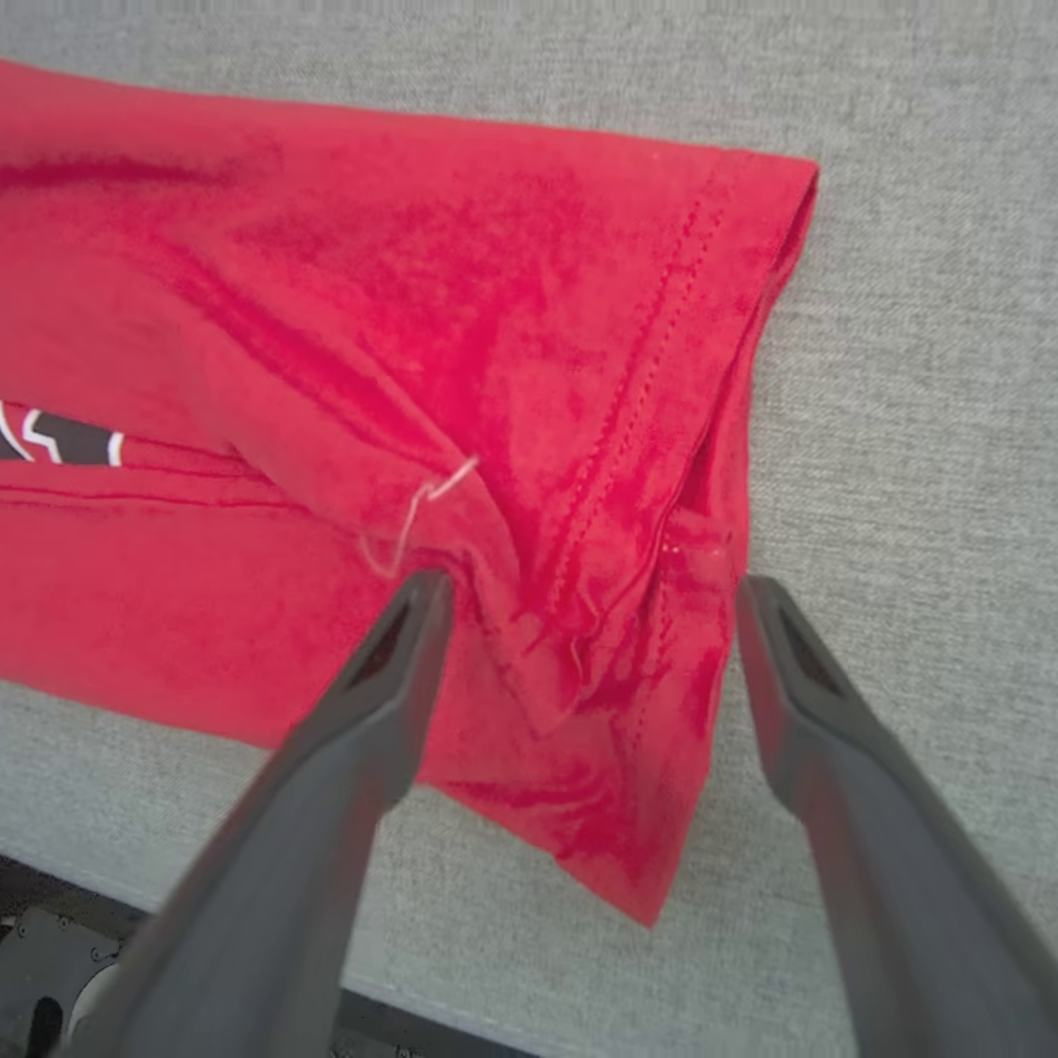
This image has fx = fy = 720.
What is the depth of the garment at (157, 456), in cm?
16.0
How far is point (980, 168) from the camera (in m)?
0.131
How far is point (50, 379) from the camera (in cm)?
16.3
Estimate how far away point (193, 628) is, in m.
0.161
